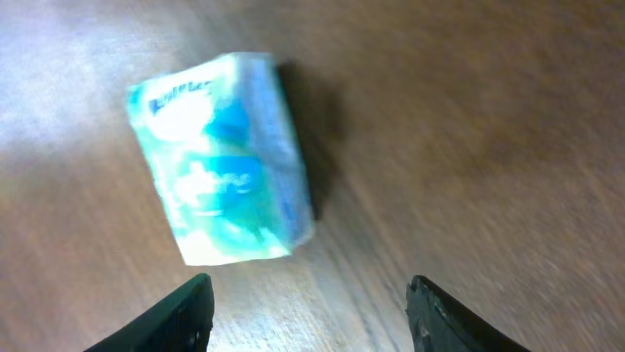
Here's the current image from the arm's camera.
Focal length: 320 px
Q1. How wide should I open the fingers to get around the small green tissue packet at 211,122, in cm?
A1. To grasp the small green tissue packet at 211,122, the gripper must open about 5.7 centimeters.

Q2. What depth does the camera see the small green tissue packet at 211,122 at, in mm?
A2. The estimated depth of the small green tissue packet at 211,122 from the camera is 106 millimeters.

